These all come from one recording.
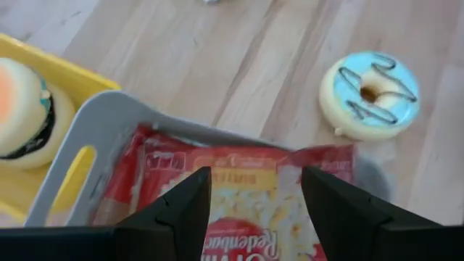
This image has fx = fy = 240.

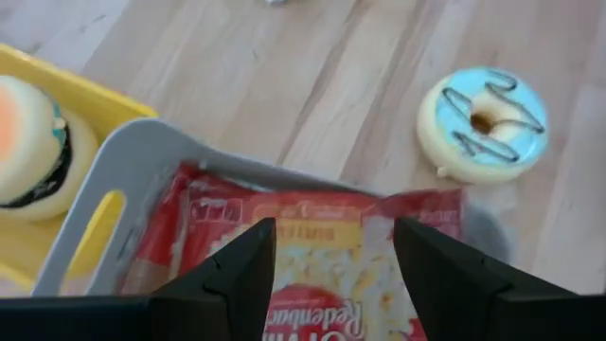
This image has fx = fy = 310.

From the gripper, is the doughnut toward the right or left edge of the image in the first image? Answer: right
